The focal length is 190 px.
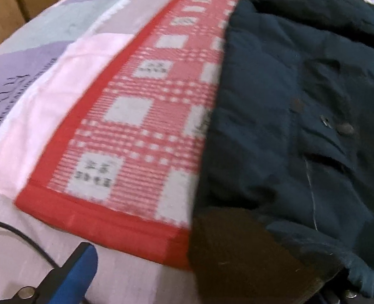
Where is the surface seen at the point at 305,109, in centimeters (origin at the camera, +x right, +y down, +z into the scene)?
(10.0, -3.9, 15.2)

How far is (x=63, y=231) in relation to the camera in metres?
0.12

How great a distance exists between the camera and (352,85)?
154 mm

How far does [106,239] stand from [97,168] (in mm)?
54

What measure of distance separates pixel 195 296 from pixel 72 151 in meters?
0.14

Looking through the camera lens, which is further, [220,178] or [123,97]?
[123,97]

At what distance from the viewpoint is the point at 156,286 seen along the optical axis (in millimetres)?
103

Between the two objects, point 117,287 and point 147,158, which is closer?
point 117,287

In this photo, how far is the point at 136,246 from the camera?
0.11 meters

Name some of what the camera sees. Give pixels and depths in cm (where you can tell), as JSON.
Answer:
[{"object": "red-and-white checked mat", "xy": [138, 113], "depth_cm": 17.1}, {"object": "black cable", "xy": [14, 233]}, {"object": "large dark navy padded coat", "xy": [329, 113], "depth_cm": 15.0}, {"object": "brown hem", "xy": [238, 255]}]

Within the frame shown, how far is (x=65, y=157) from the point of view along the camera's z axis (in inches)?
5.85

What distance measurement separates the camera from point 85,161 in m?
0.15

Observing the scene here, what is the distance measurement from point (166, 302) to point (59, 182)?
0.385 feet

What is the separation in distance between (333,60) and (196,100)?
17.4 cm

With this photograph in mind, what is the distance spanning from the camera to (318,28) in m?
0.24

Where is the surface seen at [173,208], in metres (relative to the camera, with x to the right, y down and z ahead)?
(-0.009, 0.036, 0.128)

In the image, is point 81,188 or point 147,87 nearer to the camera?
point 81,188

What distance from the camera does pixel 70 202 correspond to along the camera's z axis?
0.13 metres
